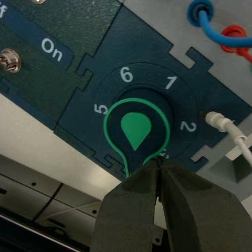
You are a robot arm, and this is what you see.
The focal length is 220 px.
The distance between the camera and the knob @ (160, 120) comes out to 13 centimetres.
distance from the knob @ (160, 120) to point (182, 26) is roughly 5 centimetres
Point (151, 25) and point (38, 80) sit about 9 centimetres from each other.
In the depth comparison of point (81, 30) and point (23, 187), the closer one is point (81, 30).
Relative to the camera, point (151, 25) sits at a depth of 13 centimetres.
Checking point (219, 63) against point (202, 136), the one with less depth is point (219, 63).
